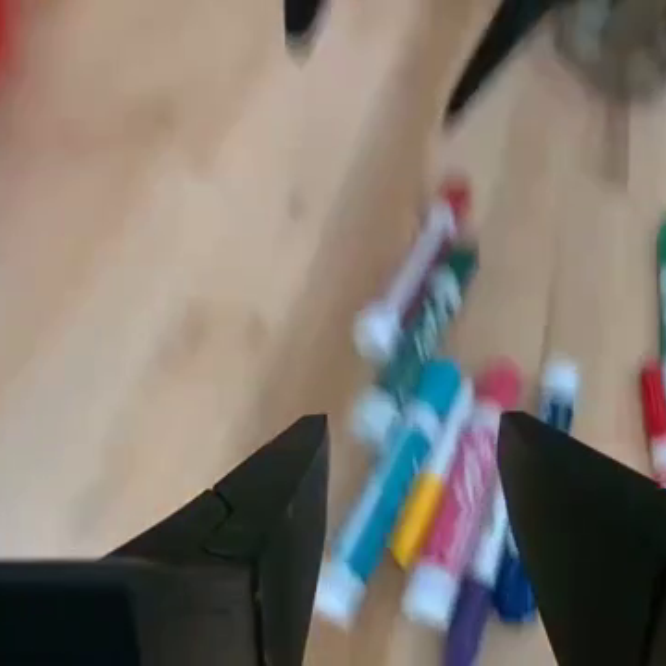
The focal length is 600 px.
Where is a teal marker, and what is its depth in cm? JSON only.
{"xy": [357, 548], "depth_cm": 22.5}
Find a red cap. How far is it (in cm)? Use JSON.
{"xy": [653, 400], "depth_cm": 30.2}
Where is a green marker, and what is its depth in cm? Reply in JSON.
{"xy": [380, 406], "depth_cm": 25.4}
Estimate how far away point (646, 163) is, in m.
0.401
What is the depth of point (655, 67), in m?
0.433
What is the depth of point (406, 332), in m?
0.277
